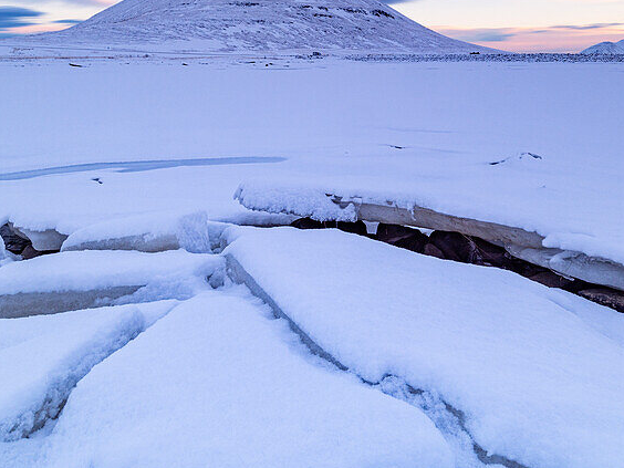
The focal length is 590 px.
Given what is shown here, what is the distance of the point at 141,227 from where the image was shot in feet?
12.2

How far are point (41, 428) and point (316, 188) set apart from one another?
237cm

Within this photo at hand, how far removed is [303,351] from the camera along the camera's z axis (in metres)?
2.50

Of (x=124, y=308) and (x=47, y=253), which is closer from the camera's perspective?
(x=124, y=308)

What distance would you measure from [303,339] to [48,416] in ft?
3.16

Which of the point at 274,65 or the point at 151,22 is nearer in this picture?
the point at 274,65

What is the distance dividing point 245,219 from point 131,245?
0.86 meters

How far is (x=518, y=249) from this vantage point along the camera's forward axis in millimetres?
3489

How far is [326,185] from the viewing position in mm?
4289

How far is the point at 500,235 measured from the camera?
3.52 meters

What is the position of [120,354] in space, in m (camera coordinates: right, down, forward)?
(-0.75, 0.47, 2.51)

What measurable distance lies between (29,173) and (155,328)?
456 cm

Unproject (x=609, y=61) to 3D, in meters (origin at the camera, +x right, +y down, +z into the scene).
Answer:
(12.92, -7.50, 23.58)

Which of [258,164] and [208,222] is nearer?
[208,222]

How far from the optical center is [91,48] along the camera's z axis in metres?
44.0

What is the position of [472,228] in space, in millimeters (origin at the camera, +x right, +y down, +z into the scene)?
(1022, -39, 3620)

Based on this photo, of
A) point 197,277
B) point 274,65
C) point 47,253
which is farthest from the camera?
point 274,65

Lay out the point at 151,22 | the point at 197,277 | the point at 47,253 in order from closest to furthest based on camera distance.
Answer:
the point at 197,277 < the point at 47,253 < the point at 151,22

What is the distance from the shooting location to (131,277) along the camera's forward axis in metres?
3.17

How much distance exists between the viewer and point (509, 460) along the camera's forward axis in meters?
1.86

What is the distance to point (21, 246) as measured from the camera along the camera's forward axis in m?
4.42

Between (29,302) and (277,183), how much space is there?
1.81 m

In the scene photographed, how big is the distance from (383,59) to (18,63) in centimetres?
2350
